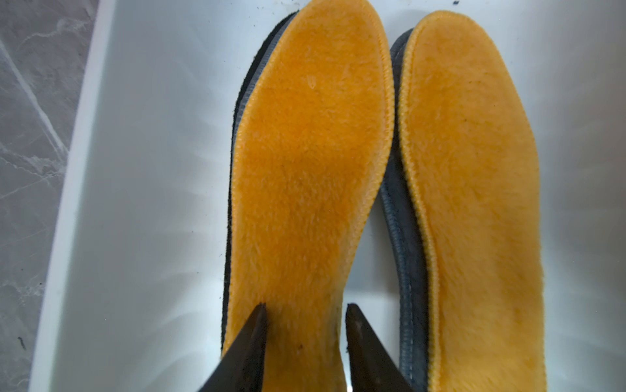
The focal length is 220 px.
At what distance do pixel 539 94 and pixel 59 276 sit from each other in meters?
0.25

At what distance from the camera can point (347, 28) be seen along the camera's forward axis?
0.385 ft

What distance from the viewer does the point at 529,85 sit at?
0.14 meters

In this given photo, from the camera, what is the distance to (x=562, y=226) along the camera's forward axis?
128 mm

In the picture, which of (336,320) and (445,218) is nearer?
(336,320)

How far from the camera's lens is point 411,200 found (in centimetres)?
11.2

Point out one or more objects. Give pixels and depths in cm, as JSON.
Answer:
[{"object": "orange insole", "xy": [305, 152], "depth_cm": 10.1}, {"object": "dark grey insole", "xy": [403, 220], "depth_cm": 11.5}]

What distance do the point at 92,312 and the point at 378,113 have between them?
0.14 m

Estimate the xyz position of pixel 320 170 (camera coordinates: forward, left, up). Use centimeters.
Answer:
(9.8, -0.6, 0.9)

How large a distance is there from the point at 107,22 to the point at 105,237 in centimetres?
8.0

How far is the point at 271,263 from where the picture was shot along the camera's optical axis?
0.301 ft

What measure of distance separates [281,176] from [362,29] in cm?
8.6

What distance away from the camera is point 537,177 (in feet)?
0.38

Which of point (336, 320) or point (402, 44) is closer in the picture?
point (336, 320)

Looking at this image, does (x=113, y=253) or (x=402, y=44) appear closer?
(x=113, y=253)

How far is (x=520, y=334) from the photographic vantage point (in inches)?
4.07

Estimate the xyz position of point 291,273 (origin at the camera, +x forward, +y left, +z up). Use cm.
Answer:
(9.0, 0.6, -3.1)

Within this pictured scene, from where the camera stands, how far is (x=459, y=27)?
12.7 cm
